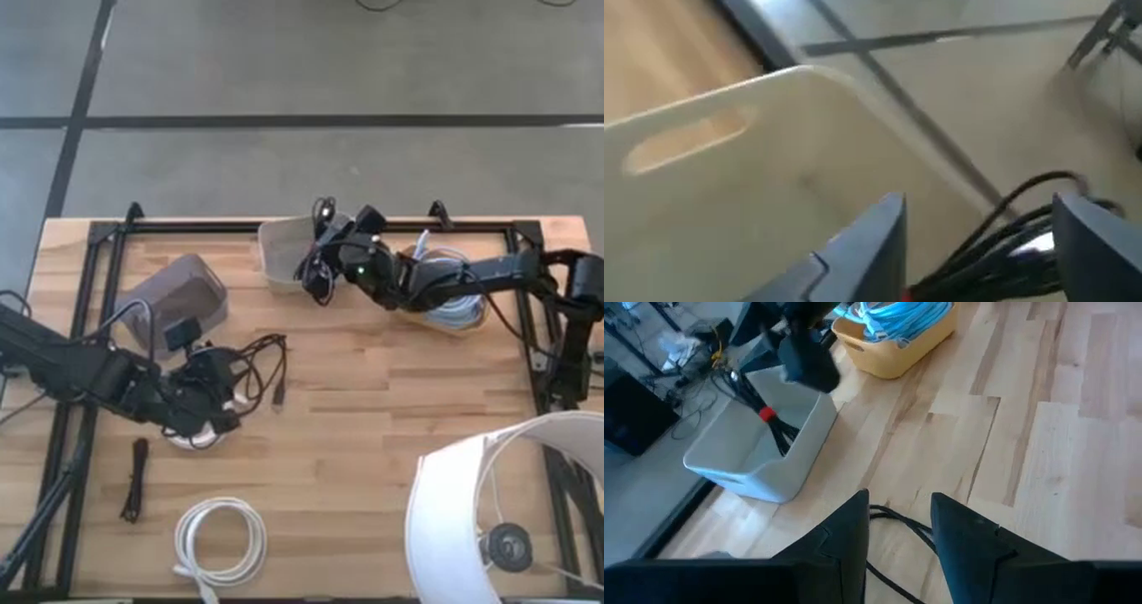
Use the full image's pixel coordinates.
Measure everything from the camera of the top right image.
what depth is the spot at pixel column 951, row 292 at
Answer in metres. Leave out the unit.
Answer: 0.182
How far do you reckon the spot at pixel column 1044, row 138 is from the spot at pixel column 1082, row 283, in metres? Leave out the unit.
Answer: 2.000
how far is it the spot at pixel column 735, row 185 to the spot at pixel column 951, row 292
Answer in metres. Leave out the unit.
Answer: 0.123
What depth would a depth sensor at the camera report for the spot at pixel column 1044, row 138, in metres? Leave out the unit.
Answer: 1.954
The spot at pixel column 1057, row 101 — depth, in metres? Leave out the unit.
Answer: 2.214
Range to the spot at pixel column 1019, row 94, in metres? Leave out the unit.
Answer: 2.129
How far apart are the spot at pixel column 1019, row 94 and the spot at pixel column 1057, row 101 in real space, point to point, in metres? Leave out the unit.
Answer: 0.239
